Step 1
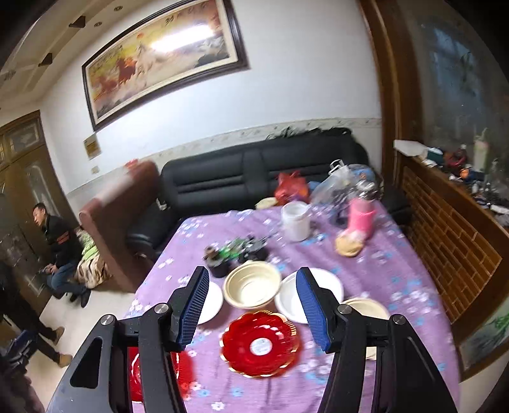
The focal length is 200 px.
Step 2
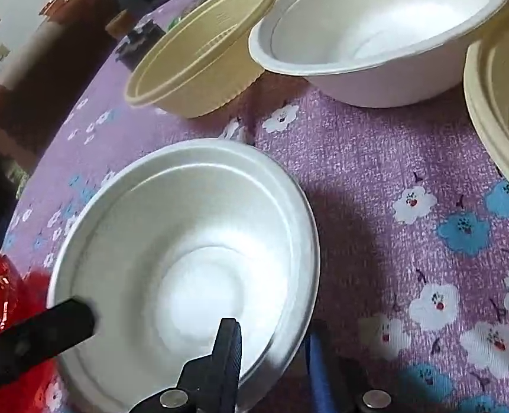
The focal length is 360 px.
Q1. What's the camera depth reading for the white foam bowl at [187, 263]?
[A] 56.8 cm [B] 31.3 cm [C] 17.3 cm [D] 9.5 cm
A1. C

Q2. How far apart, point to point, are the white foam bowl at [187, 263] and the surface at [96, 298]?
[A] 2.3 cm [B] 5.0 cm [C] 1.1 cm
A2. B

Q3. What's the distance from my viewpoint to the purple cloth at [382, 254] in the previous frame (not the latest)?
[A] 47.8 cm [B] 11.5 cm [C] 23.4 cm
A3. A

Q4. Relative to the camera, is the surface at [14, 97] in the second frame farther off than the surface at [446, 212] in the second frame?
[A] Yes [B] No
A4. A

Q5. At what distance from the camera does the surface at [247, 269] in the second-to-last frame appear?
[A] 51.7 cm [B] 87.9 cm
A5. A

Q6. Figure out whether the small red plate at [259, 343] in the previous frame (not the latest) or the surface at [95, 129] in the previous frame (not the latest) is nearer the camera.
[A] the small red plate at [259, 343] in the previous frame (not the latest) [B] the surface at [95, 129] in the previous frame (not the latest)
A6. A

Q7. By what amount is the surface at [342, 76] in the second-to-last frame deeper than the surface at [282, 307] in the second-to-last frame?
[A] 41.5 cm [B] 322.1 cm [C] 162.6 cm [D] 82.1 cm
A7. D

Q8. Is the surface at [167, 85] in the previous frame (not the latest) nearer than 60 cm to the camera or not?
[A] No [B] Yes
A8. A

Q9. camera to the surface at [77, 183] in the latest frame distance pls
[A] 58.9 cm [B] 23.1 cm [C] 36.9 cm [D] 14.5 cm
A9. C

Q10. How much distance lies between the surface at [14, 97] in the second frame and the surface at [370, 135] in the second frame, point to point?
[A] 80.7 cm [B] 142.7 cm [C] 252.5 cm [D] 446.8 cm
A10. B

